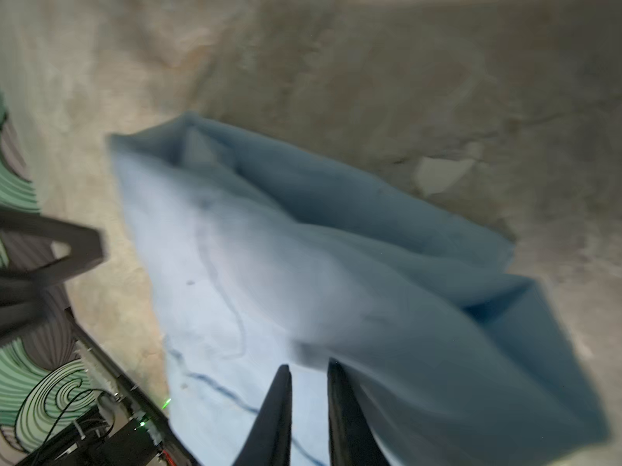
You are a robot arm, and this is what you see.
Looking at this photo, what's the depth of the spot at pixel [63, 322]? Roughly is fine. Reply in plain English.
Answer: From the lens, the spot at pixel [63, 322] is about 54 centimeters away.
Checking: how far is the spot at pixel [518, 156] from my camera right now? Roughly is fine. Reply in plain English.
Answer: In this image, the depth of the spot at pixel [518, 156] is roughly 9 centimeters.
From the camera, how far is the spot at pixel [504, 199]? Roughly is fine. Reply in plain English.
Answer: From the viewpoint of this photo, the spot at pixel [504, 199] is 10 centimeters away.
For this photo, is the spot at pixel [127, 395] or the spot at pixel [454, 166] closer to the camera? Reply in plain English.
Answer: The nearer to the camera, of the spot at pixel [127, 395] and the spot at pixel [454, 166], is the spot at pixel [454, 166].
